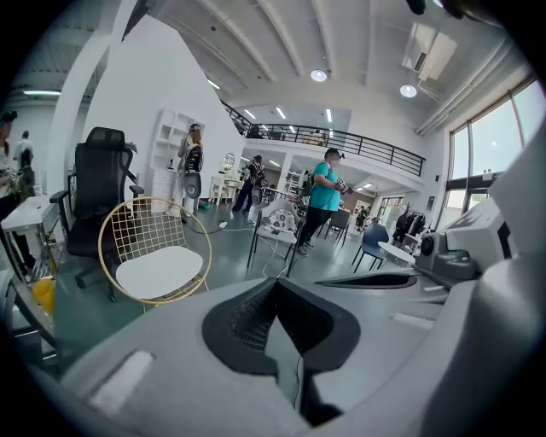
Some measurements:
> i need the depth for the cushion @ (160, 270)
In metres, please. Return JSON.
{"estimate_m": 0.45}
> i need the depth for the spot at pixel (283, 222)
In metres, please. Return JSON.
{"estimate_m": 1.60}
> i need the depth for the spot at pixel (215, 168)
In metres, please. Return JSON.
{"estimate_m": 3.15}
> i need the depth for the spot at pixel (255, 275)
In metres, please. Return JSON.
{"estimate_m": 1.27}
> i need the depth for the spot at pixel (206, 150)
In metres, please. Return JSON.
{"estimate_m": 2.68}
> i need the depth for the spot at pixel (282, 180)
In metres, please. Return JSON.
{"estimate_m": 5.06}
